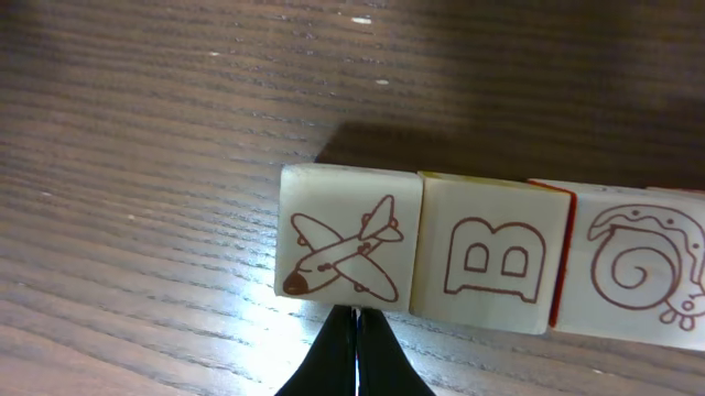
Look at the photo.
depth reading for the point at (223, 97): 106 millimetres
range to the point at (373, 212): 74 millimetres
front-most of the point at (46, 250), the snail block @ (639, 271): the snail block @ (639, 271)
